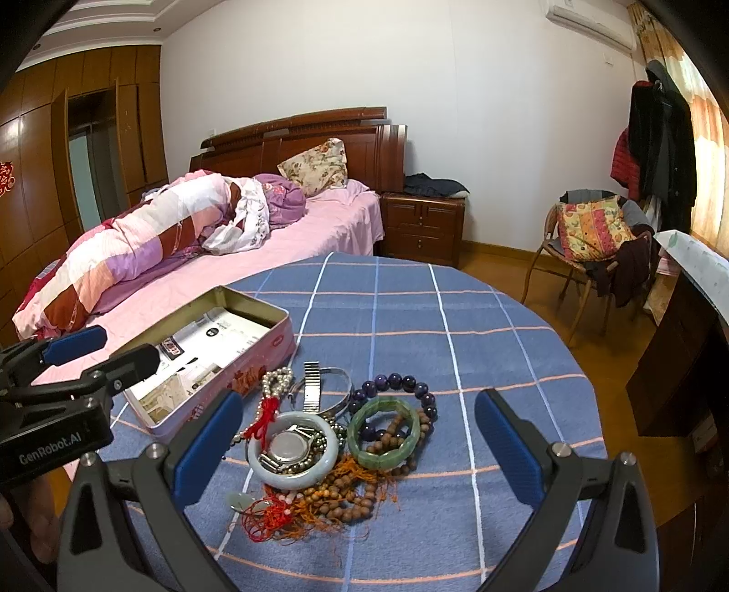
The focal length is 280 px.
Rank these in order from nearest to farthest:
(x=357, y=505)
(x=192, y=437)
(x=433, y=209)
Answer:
(x=192, y=437)
(x=357, y=505)
(x=433, y=209)

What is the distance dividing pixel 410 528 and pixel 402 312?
0.265 m

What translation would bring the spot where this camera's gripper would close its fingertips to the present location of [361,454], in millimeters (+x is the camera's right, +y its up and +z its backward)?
(3, -67, -55)

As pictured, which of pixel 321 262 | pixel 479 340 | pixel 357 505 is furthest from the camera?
pixel 321 262

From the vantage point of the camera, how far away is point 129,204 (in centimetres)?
199.2

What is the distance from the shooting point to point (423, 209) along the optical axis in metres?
1.591

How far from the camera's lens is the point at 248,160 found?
1914 mm

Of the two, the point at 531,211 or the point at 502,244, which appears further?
the point at 502,244

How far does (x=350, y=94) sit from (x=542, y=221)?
1717mm

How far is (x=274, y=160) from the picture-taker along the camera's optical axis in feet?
6.018

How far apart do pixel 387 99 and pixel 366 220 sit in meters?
1.034

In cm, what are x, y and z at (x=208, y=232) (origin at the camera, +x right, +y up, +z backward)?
(-58.9, 31.7, -98.5)

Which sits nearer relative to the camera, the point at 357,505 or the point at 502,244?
the point at 357,505

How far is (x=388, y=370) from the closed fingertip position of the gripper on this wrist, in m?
0.168

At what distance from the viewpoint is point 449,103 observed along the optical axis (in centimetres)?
145.4

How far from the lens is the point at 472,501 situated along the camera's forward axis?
0.162 metres

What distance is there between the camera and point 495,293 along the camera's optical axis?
1.273 ft

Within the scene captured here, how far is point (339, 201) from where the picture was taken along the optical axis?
1540mm

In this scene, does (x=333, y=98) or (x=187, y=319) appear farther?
(x=333, y=98)

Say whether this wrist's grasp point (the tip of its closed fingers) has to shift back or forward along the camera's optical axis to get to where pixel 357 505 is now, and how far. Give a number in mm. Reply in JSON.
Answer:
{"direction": "forward", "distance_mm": 38}

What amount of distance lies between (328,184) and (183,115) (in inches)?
83.28

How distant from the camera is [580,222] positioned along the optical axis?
98.8cm

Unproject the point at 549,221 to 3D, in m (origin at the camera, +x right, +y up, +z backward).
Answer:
(1.008, 0.467, -1.145)

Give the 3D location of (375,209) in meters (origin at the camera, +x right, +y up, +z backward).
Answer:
(0.121, 0.606, -1.586)

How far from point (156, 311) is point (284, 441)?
0.699m

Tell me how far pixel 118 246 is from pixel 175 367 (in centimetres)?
80.0

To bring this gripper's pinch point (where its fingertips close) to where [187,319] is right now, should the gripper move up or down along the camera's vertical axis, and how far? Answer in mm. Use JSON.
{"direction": "up", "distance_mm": 25}
